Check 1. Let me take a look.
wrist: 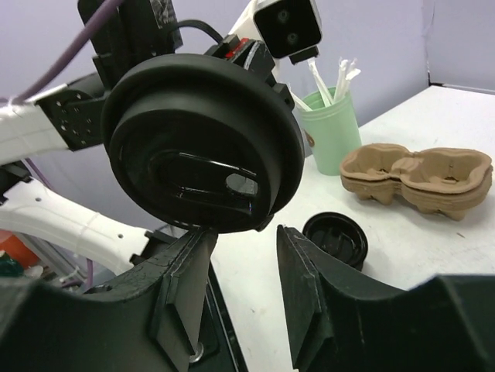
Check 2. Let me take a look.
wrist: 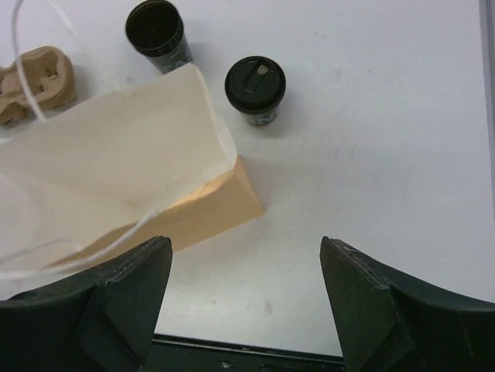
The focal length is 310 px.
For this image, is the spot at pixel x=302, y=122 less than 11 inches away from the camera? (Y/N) N.
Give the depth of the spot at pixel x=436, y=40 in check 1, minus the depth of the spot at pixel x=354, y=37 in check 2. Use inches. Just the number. 8.1
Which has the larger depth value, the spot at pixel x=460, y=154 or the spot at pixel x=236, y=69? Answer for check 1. spot at pixel x=460, y=154
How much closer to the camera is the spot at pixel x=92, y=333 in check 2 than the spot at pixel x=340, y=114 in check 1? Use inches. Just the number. 20.1
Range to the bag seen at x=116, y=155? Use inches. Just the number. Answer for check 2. 13.6
